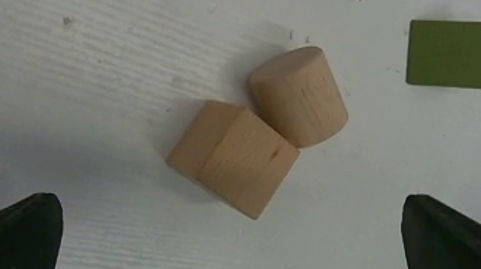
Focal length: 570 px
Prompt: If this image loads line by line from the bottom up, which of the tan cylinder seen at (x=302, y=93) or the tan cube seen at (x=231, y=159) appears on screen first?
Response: the tan cube

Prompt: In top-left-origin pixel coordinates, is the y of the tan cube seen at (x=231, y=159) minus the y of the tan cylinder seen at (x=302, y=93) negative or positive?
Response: positive

